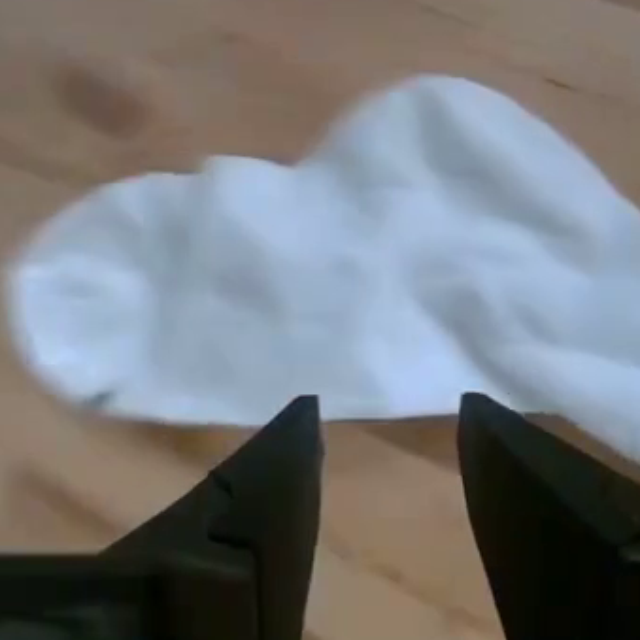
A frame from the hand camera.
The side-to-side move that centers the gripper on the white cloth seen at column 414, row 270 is 9 millimetres right.
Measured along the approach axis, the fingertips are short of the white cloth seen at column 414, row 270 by 64 millimetres.
